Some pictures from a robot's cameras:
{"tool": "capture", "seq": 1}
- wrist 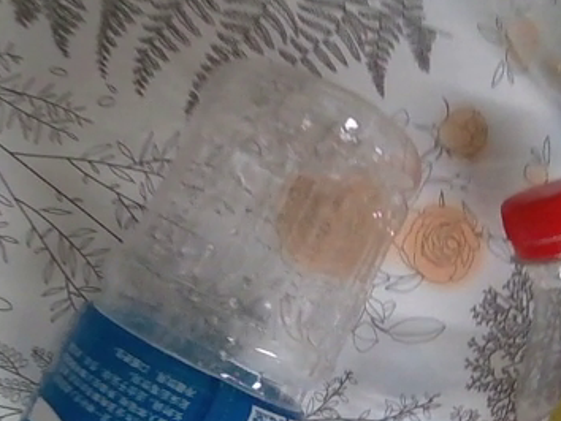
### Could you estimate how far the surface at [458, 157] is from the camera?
22.0 centimetres, roughly.

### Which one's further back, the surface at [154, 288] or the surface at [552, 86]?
The surface at [552, 86] is further away.

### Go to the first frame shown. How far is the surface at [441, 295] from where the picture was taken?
About 21.6 centimetres.

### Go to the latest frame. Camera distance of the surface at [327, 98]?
Around 20.7 centimetres.

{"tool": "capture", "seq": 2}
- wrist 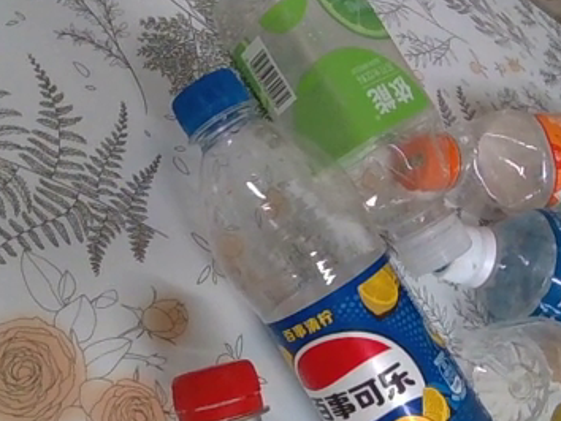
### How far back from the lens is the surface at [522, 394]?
The surface at [522, 394] sits about 28.1 centimetres away.

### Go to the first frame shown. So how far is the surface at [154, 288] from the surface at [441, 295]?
Somewhere around 9.8 centimetres.

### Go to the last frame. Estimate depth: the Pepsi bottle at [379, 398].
Roughly 22.2 centimetres.

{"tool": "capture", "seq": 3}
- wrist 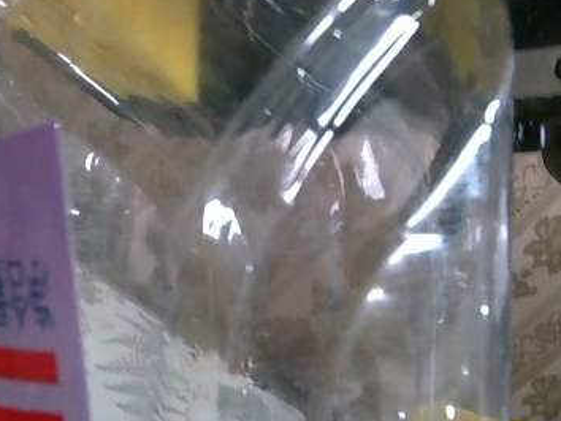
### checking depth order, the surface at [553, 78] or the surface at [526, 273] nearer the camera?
That would be the surface at [553, 78].

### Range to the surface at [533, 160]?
Estimated at 59.5 centimetres.

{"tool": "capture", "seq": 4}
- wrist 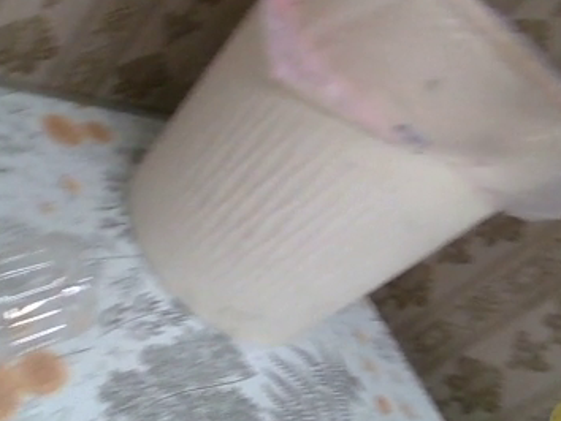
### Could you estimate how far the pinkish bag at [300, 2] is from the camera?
Its depth is about 37.2 centimetres.

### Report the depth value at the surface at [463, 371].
It's 73.6 centimetres away.

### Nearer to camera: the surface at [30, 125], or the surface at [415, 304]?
That's the surface at [30, 125].

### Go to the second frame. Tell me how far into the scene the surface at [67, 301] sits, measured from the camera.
It's about 22.6 centimetres away.

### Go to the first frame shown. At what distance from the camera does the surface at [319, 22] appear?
I'd say 20.8 centimetres.

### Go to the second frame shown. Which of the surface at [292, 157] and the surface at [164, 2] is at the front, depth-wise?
Should be the surface at [292, 157].

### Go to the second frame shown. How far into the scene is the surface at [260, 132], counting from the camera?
It's roughly 23.9 centimetres from the lens.

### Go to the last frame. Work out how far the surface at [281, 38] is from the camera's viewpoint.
The depth is 37.7 centimetres.

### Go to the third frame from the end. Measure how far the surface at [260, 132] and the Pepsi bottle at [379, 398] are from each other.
10.7 centimetres or so.

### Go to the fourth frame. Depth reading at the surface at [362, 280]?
The depth is 48.1 centimetres.

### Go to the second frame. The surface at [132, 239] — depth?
It's about 24.8 centimetres away.

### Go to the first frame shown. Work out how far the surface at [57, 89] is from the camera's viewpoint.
That's 18.2 centimetres.

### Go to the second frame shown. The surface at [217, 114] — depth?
23.8 centimetres from the camera.

